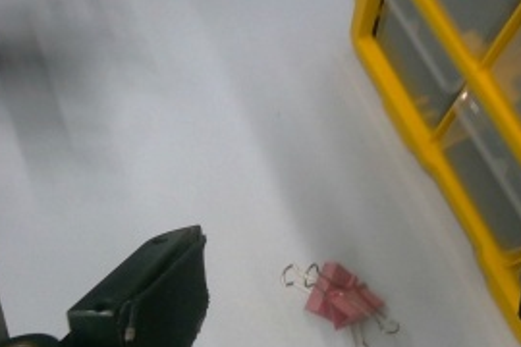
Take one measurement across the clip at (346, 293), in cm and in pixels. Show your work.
Actual size ≈ 4.4 cm
Edges: (323, 317), (361, 279)
Size in the image = √((361 − 323)² + (317 − 279)²) = 54 px
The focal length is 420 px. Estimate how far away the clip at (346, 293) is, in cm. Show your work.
Depth = focal length × actual size ÷ size in the image = 420 × 4.4 ÷ 54 = 34.2 cm
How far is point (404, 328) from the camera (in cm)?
33.8
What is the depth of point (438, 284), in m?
0.350
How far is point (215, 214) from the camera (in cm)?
35.3
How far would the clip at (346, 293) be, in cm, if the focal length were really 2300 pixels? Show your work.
Depth = focal length × actual size ÷ size in the image = 2300 × 4.4 ÷ 54 = 187.4 cm
